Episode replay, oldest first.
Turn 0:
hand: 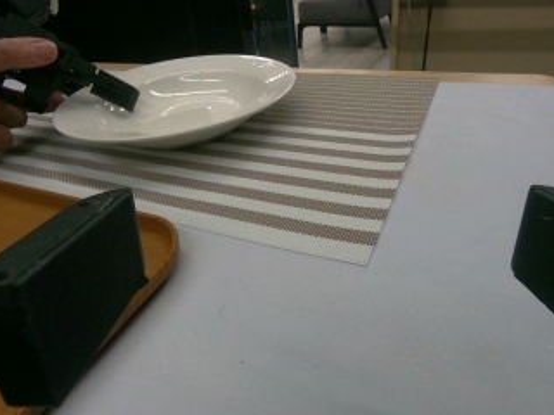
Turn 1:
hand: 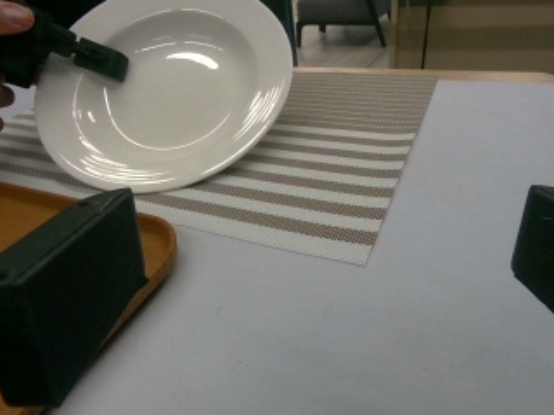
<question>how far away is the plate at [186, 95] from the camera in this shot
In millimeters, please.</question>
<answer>318</answer>
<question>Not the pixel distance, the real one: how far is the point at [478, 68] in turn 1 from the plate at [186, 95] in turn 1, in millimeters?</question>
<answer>1349</answer>
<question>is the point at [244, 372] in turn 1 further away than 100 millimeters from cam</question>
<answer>Yes.</answer>
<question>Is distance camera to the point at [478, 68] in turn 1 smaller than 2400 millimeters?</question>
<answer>Yes.</answer>
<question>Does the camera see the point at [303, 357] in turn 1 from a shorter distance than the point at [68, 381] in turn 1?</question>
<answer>No.</answer>
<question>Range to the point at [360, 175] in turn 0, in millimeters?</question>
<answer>260</answer>
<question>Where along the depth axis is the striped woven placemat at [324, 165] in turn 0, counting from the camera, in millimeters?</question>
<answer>277</answer>
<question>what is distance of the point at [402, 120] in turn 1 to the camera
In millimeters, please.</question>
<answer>321</answer>
